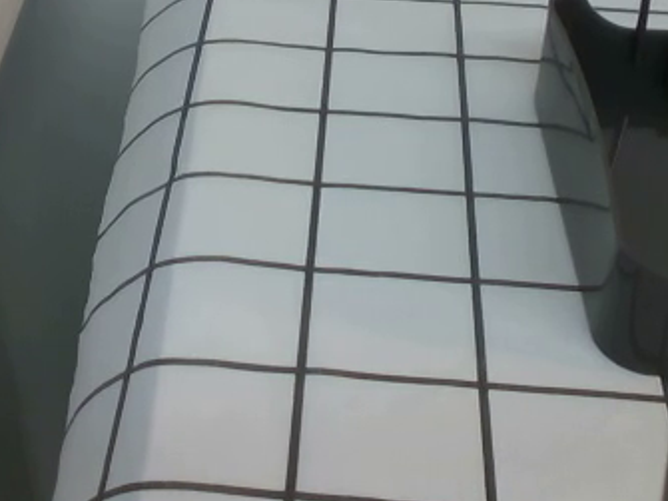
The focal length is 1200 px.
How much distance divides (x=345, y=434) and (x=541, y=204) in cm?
11.8

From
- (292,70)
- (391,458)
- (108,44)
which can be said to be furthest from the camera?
(108,44)

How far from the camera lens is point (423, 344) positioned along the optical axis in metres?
0.359

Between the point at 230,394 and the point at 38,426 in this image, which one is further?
the point at 38,426

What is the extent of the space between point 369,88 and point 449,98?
30mm

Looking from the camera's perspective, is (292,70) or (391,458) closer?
(391,458)

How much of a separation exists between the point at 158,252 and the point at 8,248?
36.2 cm

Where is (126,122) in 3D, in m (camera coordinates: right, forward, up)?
(-0.079, 0.456, 0.049)

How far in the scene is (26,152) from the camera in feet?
2.220

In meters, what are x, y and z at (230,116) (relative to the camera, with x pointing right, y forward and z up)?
(-0.038, 0.435, 0.049)

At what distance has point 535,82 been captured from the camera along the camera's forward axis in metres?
0.461

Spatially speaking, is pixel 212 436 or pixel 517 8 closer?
pixel 212 436

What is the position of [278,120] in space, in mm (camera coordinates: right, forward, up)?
(-20, 435, 47)

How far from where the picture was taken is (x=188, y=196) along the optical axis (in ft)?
1.321

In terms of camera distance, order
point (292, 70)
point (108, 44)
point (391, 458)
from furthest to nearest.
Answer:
point (108, 44) → point (292, 70) → point (391, 458)

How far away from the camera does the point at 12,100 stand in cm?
65.5

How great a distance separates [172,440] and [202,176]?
0.111 m

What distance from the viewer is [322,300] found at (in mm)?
370

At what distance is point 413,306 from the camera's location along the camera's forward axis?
1.213 feet

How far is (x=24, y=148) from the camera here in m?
0.676

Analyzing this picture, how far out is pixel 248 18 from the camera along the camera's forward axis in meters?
0.483

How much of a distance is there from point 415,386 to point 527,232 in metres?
0.077

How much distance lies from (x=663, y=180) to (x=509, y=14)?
0.359ft
